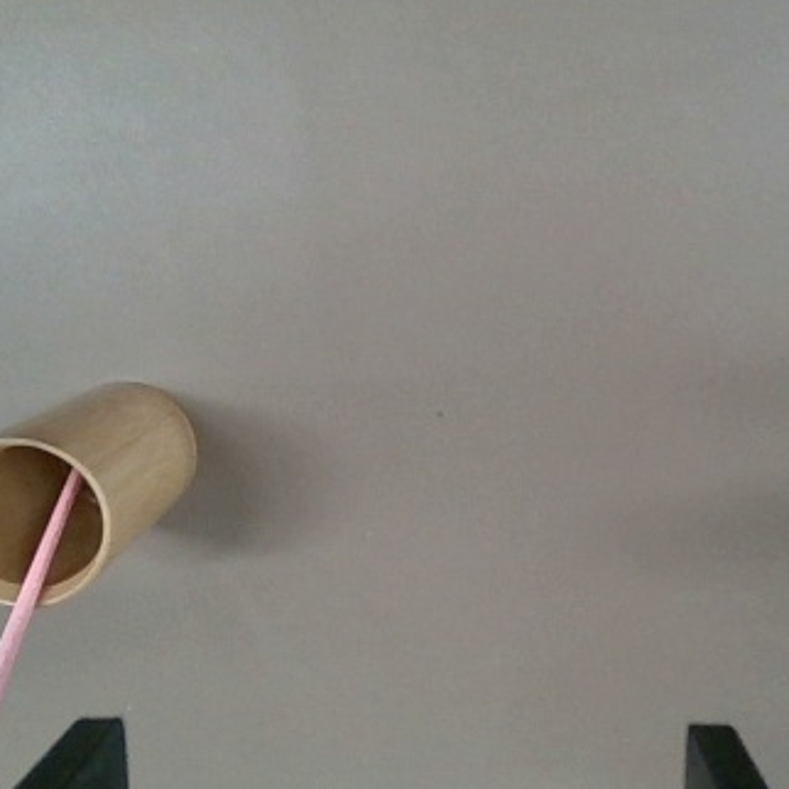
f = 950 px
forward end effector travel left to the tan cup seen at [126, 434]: 30.6 centimetres
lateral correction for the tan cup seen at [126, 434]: left
